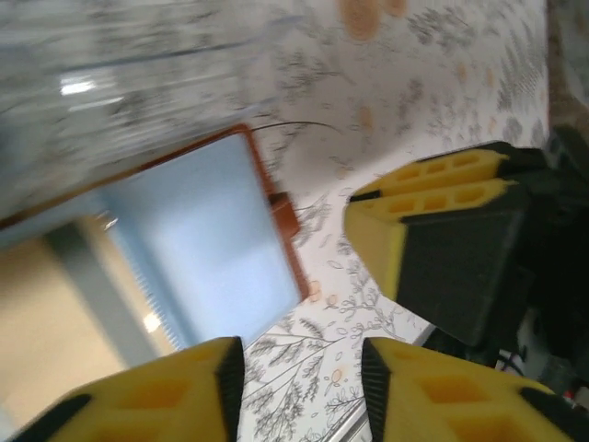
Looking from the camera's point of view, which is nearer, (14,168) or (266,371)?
(14,168)

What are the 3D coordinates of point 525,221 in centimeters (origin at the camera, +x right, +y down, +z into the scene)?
(6.8, 0.0, 10.6)

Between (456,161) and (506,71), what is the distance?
0.297m

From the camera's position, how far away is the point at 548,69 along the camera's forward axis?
44.8 centimetres

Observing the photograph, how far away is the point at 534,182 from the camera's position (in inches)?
4.44

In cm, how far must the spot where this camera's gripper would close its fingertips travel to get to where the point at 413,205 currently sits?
6.9

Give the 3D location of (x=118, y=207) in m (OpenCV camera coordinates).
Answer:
(-0.067, -0.005, 0.133)

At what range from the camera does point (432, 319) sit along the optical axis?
0.445 feet

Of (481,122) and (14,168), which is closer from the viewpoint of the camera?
(14,168)

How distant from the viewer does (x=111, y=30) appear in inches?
5.36

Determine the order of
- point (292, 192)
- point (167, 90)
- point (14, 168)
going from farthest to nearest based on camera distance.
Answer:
point (292, 192), point (167, 90), point (14, 168)

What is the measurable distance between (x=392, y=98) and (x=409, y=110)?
23 mm

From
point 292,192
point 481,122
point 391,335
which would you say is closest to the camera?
point 292,192

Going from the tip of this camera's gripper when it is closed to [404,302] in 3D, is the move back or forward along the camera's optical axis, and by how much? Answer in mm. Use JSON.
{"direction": "forward", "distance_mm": 44}

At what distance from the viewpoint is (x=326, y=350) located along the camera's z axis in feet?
0.762

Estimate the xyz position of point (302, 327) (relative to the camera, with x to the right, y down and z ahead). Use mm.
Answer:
(3, 64, 217)

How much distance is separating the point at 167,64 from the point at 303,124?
79 mm

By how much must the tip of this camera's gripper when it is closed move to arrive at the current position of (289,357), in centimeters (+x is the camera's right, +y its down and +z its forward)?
(-0.7, 4.6, 11.9)

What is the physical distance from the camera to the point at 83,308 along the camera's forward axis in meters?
0.129

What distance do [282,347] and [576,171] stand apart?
163 mm

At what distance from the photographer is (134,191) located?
0.447ft

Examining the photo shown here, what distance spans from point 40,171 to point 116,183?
2.5cm

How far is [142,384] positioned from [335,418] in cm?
21.2

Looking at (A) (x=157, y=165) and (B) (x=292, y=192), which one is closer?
(A) (x=157, y=165)

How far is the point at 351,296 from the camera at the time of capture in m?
0.243

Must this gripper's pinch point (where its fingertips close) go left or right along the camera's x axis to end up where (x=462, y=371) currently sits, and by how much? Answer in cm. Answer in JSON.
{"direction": "right", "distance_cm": 3.0}

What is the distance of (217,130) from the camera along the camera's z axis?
0.169 meters
